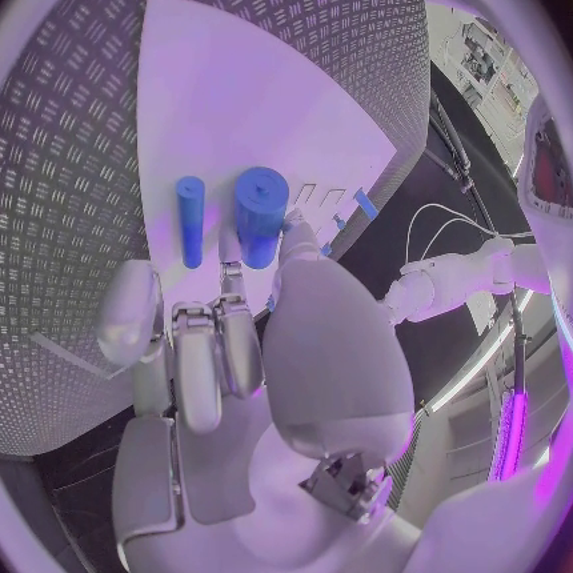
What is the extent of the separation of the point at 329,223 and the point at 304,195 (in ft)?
0.457

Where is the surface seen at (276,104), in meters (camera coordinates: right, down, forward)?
(-0.003, -0.080, 0.079)

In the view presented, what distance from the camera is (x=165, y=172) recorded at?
0.064 m

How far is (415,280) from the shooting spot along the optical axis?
34.8cm

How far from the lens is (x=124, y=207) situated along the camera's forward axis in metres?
0.062

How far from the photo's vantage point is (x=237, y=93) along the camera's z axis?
6.2 cm

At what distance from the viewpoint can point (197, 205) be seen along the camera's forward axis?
0.245ft

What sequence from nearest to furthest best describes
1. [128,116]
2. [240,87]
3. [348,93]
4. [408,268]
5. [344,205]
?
1. [128,116]
2. [240,87]
3. [348,93]
4. [344,205]
5. [408,268]

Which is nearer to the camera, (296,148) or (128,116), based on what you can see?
(128,116)

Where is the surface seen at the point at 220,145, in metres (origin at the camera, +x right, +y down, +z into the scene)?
(-0.033, -0.058, 0.076)

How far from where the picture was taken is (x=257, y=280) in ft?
0.836

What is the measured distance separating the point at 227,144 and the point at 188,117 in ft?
0.083

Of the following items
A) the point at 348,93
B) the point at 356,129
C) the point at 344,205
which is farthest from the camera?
the point at 344,205

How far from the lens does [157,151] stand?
2.16 inches

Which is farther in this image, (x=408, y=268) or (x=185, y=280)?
(x=408, y=268)

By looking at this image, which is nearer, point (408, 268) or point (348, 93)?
point (348, 93)

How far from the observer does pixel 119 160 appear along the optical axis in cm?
4.7

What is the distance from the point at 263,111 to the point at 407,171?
2.063 feet

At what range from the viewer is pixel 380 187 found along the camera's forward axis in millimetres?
381

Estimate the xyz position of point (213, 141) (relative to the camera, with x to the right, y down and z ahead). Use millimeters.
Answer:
(-35, -57, 72)

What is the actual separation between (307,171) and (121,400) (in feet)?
1.311

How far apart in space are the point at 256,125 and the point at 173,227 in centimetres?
6.7
